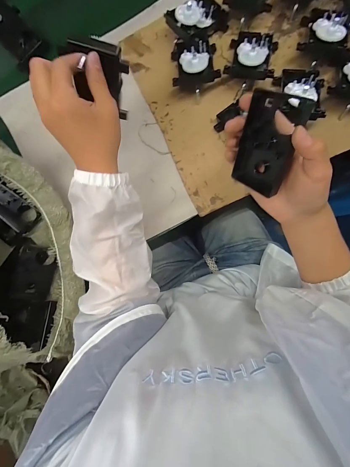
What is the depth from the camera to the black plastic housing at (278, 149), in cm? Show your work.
Edge pixels: (286, 93), (248, 187)
Actual span across the view ~ 11.3 cm
Span in pixels = sqrt((286 - 248)**2 + (187 - 93)**2) = 101 px
Focal length ~ 240 px
Depth = focal length * actual span / span in pixels = 240 * 11.3 / 101 = 26.9 cm
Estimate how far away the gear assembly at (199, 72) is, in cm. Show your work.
Edge pixels: (197, 39), (197, 98)
Actual span across the view ~ 10.4 cm
Span in pixels = 98 - 39 = 59 px
Depth = focal length * actual span / span in pixels = 240 * 10.4 / 59 = 42.3 cm
